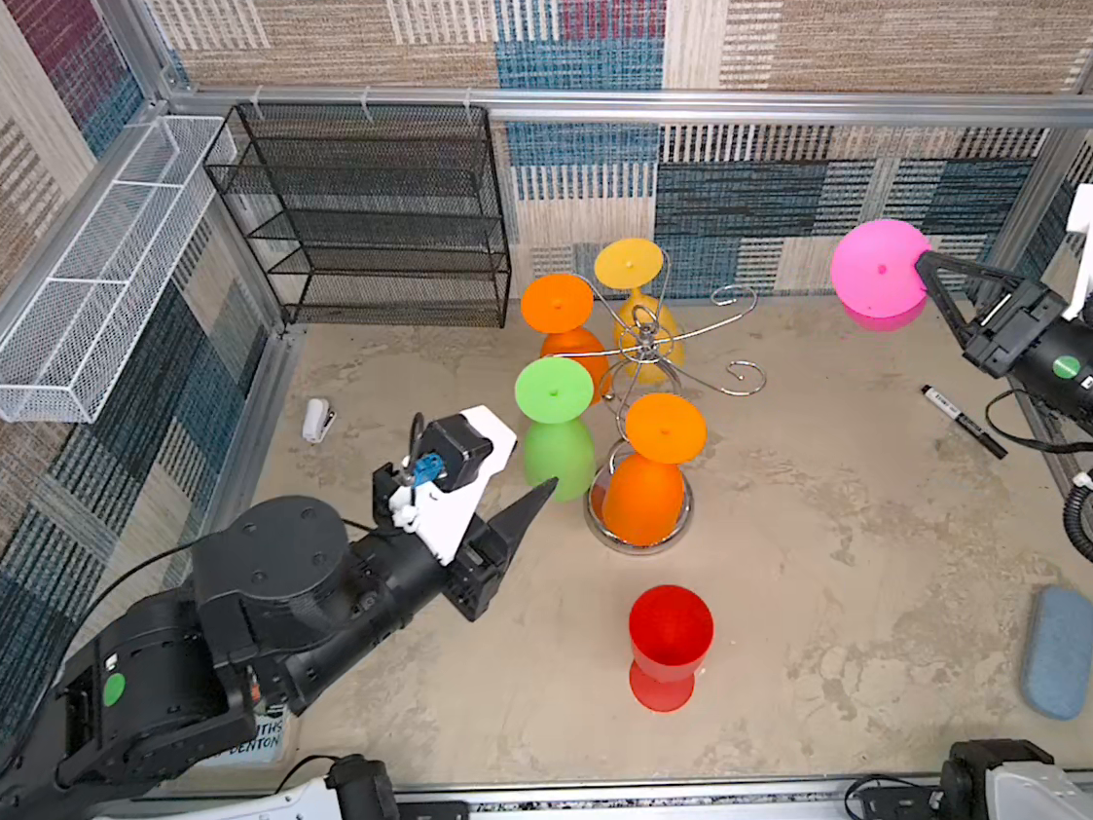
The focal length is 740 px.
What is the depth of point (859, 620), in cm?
90.8
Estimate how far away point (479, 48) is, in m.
0.929
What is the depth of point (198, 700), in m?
0.367
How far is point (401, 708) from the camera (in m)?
0.838
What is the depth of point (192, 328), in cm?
102.9
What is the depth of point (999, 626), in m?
0.890
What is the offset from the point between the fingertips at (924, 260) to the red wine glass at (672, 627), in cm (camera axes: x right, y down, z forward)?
-17.5, 34.7, 19.5
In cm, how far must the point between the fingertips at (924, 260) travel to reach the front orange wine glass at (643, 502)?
33.9
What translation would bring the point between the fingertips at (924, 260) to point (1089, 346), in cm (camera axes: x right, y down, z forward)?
7.9, 6.8, -7.2
